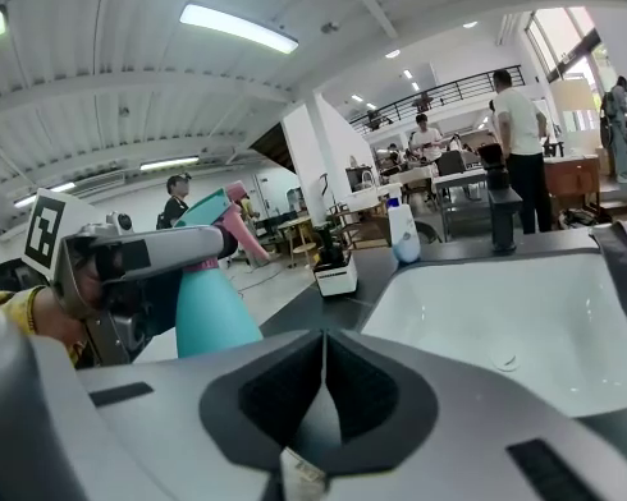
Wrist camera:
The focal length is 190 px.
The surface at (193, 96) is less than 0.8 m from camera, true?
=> no
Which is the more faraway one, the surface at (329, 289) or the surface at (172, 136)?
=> the surface at (172, 136)
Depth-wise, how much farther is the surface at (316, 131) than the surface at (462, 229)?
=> around 0.65 m
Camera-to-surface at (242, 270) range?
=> around 3.99 m
